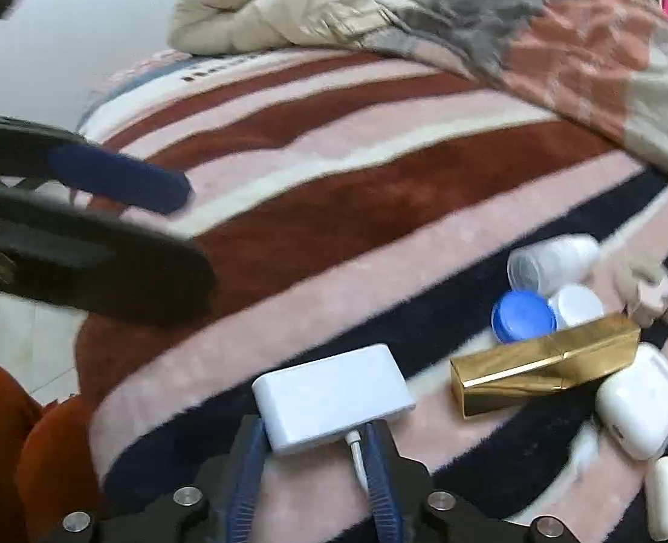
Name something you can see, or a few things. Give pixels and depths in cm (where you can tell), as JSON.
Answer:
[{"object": "striped bed blanket", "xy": [340, 163], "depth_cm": 24.8}, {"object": "white earbud case", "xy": [641, 399]}, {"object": "gold box", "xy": [544, 363], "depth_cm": 12.1}, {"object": "clear-capped white bottle", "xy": [551, 260]}, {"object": "blue cap", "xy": [523, 315], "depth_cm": 14.5}, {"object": "white cap", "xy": [576, 302], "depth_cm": 14.7}]

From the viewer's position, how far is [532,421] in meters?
0.123

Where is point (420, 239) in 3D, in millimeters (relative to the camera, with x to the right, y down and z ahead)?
(45, -18, 191)

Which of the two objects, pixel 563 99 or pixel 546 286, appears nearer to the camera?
pixel 546 286

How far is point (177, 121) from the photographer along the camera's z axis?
1.134 ft

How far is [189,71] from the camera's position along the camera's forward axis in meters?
0.516

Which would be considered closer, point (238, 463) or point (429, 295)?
point (238, 463)

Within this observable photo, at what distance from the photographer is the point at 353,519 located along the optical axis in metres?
0.103

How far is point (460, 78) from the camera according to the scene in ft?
1.289

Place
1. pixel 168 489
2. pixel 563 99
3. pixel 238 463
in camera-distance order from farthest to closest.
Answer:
1. pixel 563 99
2. pixel 168 489
3. pixel 238 463

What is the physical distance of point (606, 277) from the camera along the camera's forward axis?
0.172 meters

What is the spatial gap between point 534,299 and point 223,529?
0.490ft

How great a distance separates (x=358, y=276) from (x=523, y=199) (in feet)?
0.424

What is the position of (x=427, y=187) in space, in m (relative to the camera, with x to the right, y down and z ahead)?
(0.058, -0.053, 0.223)

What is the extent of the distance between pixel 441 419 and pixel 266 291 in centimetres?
9.5

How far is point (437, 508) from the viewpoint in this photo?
0.226ft

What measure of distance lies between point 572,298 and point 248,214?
0.178 metres

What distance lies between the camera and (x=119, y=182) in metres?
0.119
